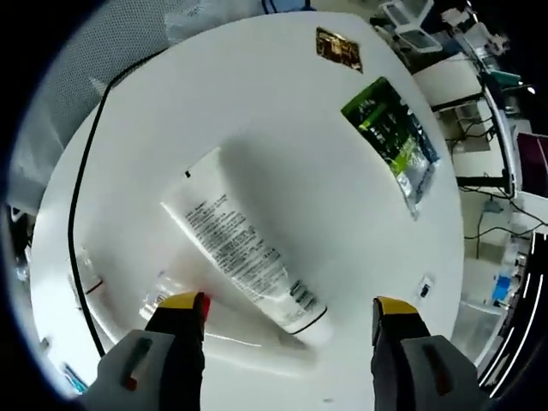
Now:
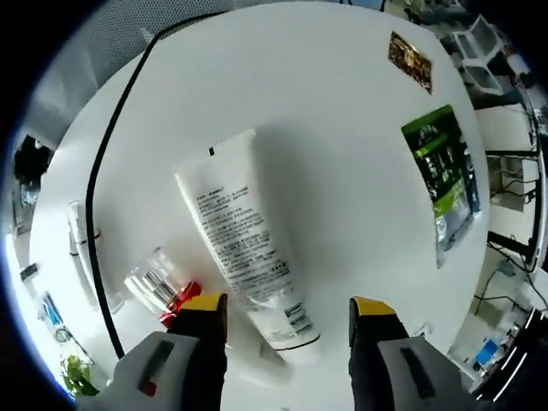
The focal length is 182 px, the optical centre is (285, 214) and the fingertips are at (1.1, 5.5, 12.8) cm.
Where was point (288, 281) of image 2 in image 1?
[281, 263]
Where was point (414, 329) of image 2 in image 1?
[416, 283]
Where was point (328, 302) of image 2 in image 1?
[325, 276]
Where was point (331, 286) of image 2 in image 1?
[322, 259]
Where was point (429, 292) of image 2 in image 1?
[416, 243]
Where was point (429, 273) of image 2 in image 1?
[408, 226]
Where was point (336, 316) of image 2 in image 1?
[340, 286]
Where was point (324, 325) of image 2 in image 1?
[328, 297]
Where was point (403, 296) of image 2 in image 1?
[392, 252]
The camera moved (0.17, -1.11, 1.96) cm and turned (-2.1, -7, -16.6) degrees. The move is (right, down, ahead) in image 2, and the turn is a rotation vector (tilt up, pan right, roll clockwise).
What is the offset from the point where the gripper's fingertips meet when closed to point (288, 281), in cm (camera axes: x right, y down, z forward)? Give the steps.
Match in image 1: (281, 263)
Lens distortion: small
With the camera's turn undone = (281, 263) rotated by (2.1, 7, 16.6) degrees = (290, 256)
Disparity in y = 256 - 281 = -25 px
Pixels from centre = 256 - 214 = 42 px
Depth = (focal length * move down - pixels from centre * move ahead) / disparity = (182 * (-1.11) - 42 * 1.96) / (-25) = (-202.02 - 82.32) / (-25) = -284.34 / (-25) = 11.4 cm
Right of the camera: about 0.2 cm
Down from the camera: about 4.4 cm
From the fingertips = (right, down, depth) - fingertips = (0.2, 4.4, 11.4) - (1.1, 5.5, 12.8) = (-0.9, -1.1, -1.4) cm
Between the fingers? maybe
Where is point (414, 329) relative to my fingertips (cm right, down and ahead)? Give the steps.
Match in image 1: (416, 283)
Lens distortion: too large to triangulate
Depth: about 16.7 cm
Right of the camera: about 18.2 cm
Down from the camera: about 16.1 cm
From the fingertips = (right, down, depth) - fingertips = (18.2, 16.1, 16.7) - (1.1, 5.5, 12.8) = (17.1, 10.6, 3.9) cm
Between the fingers? no
